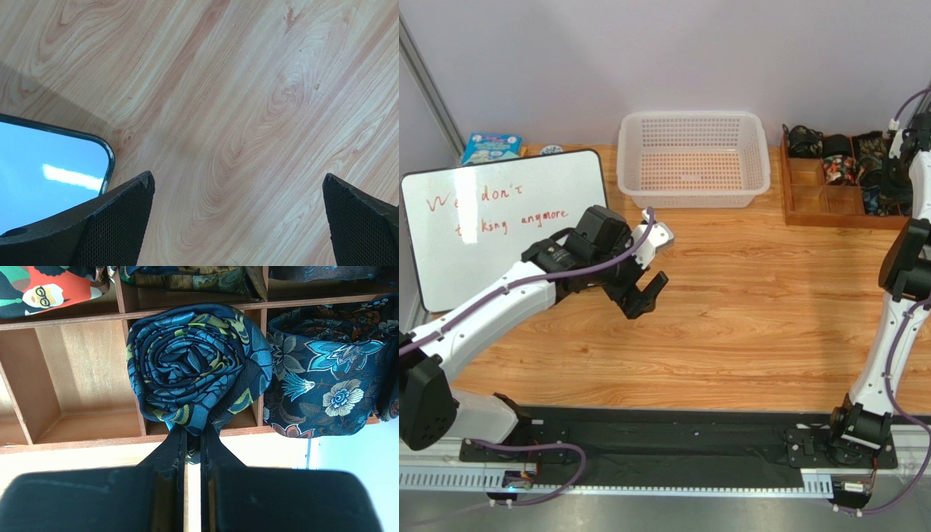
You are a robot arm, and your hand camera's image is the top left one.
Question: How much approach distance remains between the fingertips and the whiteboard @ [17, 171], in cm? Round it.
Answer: 4 centimeters from the fingertips.

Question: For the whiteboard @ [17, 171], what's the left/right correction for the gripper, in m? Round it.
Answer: 0.17 meters left, approximately.

